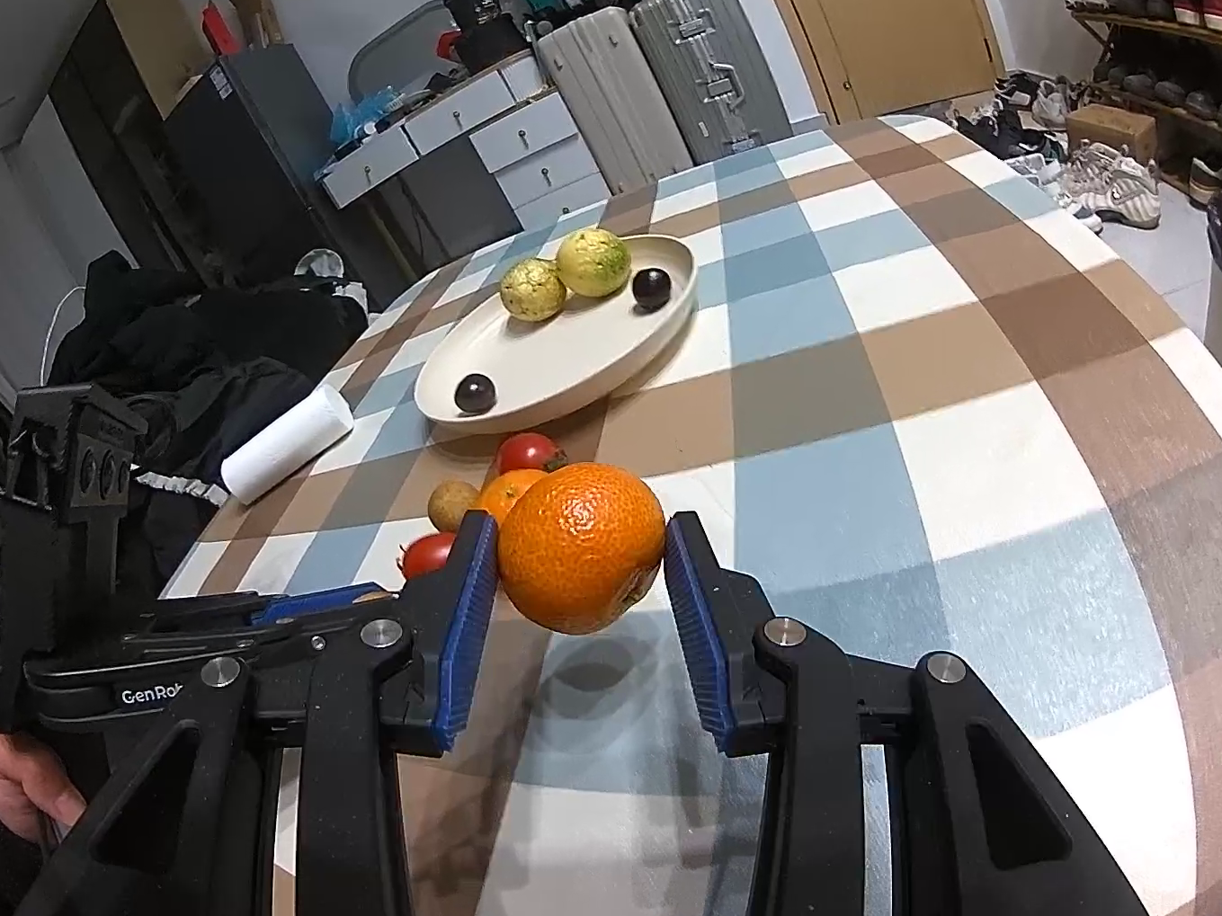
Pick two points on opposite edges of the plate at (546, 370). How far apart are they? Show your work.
Physical span ~ 18.4 cm
Edges: (416, 405), (695, 282)
Span in pixels = sqrt((695 - 416)**2 + (405 - 282)**2) = 305 px
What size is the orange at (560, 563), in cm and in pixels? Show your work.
Physical span ~ 4.0 cm
Edges: (513, 604), (648, 488)
Span in pixels = sqrt((648 - 513)**2 + (604 - 488)**2) = 178 px
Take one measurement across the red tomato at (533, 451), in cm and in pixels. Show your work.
Physical span ~ 3.0 cm
Edges: (496, 454), (562, 450)
Span in pixels = sqrt((562 - 496)**2 + (454 - 450)**2) = 66 px
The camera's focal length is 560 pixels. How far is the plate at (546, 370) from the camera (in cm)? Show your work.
Distance = focal length * physical span / span in pixels = 560 * 18.4 / 305 = 33.8 cm
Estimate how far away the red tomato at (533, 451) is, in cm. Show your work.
Distance = focal length * physical span / span in pixels = 560 * 3.0 / 66 = 25.5 cm
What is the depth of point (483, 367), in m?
0.382
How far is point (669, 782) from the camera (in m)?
0.123
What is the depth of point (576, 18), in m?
1.451
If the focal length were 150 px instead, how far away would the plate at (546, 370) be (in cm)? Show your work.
Distance = focal length * physical span / span in pixels = 150 * 18.4 / 305 = 9.0 cm
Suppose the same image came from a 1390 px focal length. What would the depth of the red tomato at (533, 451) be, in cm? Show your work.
Distance = focal length * physical span / span in pixels = 1390 * 3.0 / 66 = 63.2 cm
